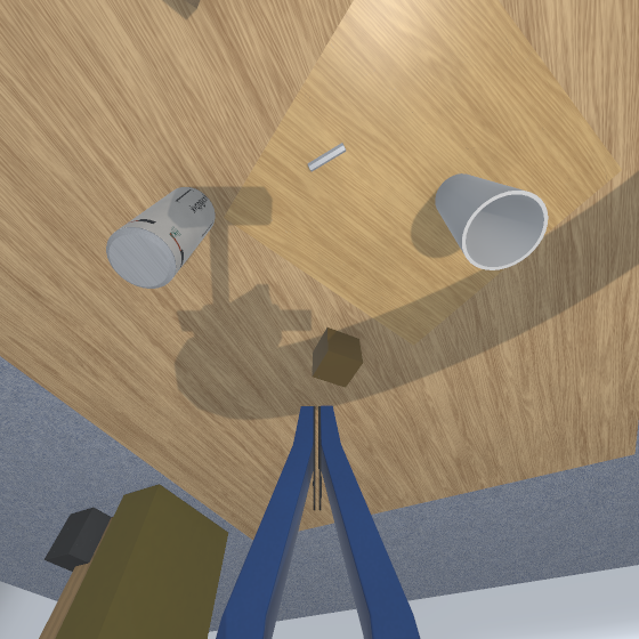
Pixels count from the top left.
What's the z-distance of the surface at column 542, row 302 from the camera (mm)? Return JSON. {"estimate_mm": 443}
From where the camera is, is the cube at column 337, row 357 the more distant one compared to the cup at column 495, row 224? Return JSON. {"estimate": true}
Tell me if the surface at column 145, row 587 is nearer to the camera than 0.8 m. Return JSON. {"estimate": false}
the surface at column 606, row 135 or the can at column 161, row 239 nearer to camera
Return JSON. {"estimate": "can at column 161, row 239"}
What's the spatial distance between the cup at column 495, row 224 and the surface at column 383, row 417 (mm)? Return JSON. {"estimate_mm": 369}
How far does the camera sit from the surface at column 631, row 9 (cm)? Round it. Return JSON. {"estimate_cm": 28}
